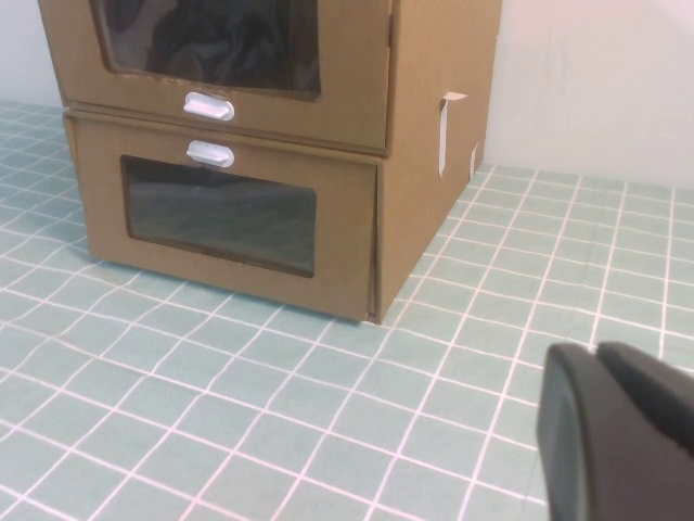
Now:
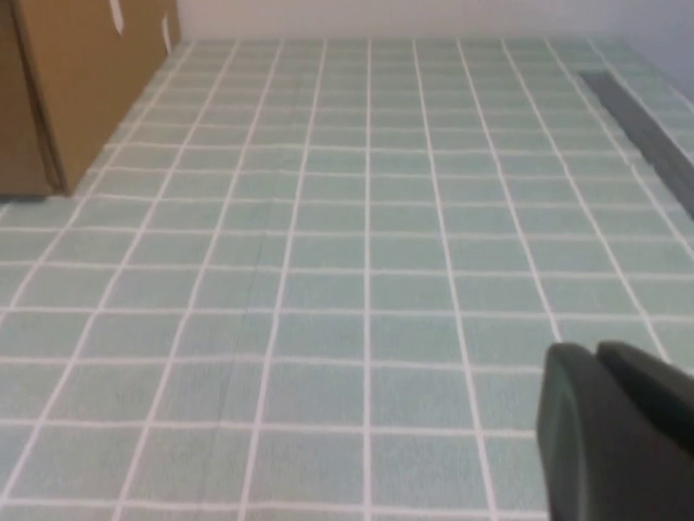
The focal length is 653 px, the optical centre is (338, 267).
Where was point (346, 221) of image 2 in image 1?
hidden
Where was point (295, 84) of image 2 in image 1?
[591, 232]
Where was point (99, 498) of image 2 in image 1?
out of view
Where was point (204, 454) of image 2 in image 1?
out of view
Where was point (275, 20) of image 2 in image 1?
[579, 157]
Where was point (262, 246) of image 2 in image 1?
hidden
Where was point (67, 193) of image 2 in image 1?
[378, 321]
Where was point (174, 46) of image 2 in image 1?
[475, 171]
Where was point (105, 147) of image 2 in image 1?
[410, 276]
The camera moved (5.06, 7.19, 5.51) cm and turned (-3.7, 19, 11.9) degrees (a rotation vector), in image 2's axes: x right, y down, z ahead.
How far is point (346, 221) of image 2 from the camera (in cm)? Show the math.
Same point in image 1: hidden, so can't triangulate
Depth by eye ≈ 43.0 cm
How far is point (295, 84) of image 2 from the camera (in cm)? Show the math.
Same point in image 1: (591, 232)
Lens distortion: small
With the camera's turn undone = (591, 232) rotated by (3.7, -19, -11.9) degrees = (349, 166)
Disparity in y = 166 - 84 = 82 px
Pixels from centre = 166 - 267 = -101 px
Depth = (focal length · move down - pixels from centre · move ahead) / disparity = (653 · 7.19 - (-101) · 5.51) / 82 = (4695.07 - (-556.51)) / 82 = 5251.58 / 82 = 64.0 cm
